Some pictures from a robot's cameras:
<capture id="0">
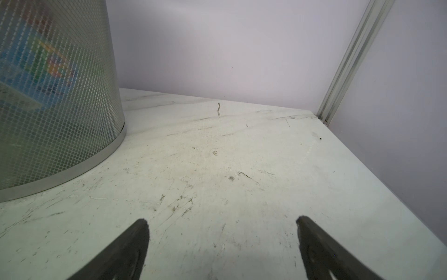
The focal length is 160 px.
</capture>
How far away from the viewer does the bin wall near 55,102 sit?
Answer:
Approximately 15.4 centimeters.
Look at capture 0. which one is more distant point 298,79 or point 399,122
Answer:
I think point 298,79.
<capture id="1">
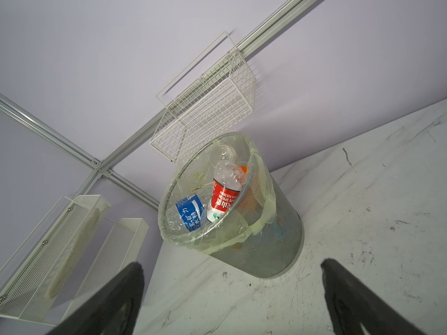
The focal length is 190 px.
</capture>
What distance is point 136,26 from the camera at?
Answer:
That's 44.8 centimeters.
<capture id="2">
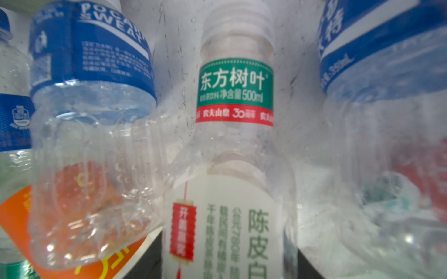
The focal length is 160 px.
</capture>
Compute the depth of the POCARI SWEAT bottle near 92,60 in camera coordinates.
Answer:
The depth is 7.4 centimeters.
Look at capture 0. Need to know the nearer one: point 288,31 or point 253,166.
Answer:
Point 253,166 is closest.
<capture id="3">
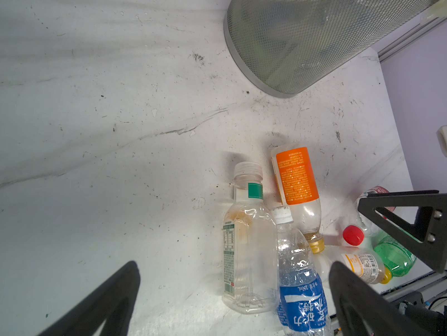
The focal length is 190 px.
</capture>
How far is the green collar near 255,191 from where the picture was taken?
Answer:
It's roughly 24.7 centimeters from the lens.
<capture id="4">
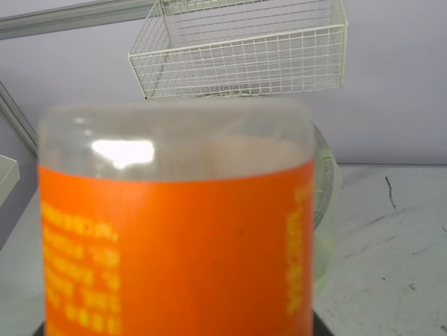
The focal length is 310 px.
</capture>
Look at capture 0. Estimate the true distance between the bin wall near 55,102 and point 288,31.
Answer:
I'd say 45.3 centimeters.
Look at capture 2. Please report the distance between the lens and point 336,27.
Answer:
I'd say 7.5 centimeters.
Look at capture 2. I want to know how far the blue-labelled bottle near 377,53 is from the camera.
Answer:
I'd say 6.0 centimeters.
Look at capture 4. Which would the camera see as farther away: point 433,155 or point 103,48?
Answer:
Point 433,155 is further.
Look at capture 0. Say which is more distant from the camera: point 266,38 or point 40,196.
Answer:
My answer is point 266,38.
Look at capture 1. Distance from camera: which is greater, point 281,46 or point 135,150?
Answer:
I think point 135,150.
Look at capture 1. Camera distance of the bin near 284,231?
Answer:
Somewhere near 41.8 centimeters.
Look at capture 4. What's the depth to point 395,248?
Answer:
60.2 centimeters or so.
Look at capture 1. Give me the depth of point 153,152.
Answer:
Estimated at 74.8 centimeters.
